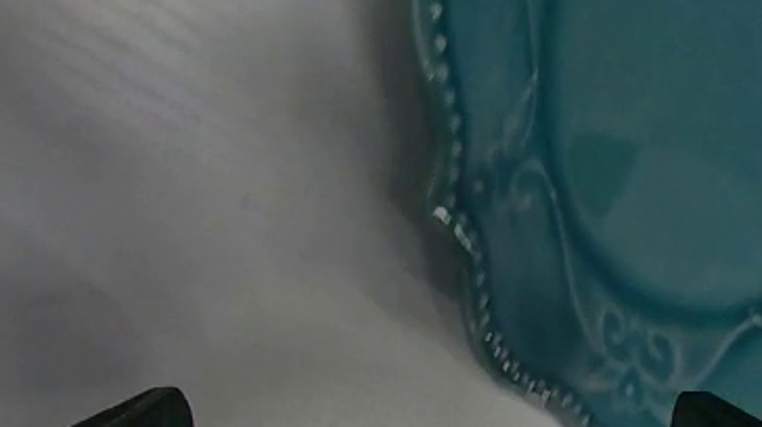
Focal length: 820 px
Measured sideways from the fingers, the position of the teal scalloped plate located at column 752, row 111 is 7.5 centimeters to the right.
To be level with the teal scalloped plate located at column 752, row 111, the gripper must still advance 7.9 centimeters.
